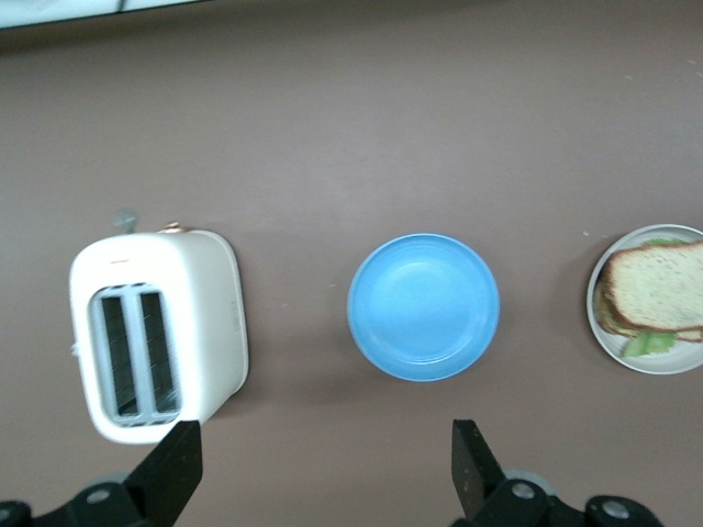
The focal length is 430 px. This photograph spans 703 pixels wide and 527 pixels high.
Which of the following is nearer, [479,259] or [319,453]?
[479,259]

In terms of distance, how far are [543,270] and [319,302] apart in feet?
1.02

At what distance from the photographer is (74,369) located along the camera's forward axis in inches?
24.06

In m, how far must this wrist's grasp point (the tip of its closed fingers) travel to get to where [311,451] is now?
0.49

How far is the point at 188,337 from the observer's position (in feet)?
1.44

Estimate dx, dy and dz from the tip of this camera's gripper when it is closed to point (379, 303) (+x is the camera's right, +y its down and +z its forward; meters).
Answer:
(0.044, -0.014, 0.420)

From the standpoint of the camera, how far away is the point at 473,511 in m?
0.12

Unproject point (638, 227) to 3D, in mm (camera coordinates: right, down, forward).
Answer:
(387, -55, 576)

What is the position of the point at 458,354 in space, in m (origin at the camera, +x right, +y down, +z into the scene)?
(0.141, 0.117, 0.581)

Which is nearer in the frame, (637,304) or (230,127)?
(637,304)

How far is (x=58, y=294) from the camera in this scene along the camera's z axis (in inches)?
23.81

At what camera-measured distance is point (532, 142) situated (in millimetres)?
571

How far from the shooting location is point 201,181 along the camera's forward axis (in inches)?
23.16

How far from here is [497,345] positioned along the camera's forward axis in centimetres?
59.1

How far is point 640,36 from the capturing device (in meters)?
0.56

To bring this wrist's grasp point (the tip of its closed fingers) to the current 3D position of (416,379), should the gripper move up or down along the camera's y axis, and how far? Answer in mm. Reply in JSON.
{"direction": "down", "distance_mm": 88}

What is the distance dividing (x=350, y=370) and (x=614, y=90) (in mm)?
520

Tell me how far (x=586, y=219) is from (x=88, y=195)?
0.69m

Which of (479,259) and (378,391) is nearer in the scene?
(479,259)

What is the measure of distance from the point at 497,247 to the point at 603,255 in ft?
0.48

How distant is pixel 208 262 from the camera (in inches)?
19.51

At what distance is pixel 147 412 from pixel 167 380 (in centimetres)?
3.8

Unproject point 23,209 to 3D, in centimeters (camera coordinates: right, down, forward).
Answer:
(-47.0, -8.4, 59.8)

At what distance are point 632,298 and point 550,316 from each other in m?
0.10

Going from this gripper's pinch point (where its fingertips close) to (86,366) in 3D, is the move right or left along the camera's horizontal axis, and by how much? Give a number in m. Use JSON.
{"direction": "left", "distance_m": 0.271}
